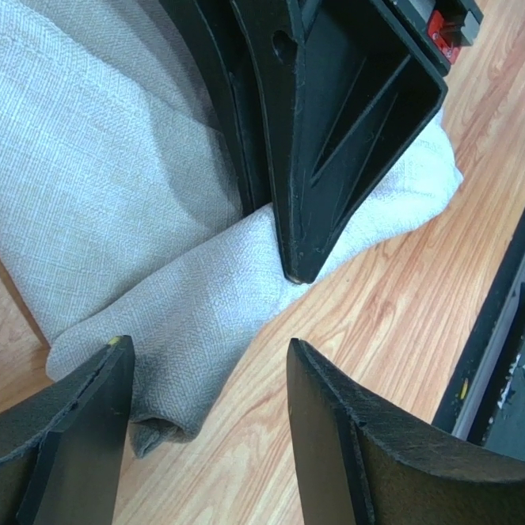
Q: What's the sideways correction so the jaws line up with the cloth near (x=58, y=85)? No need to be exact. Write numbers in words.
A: Left two inches
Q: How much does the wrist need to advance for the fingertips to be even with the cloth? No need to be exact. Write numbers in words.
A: Three inches
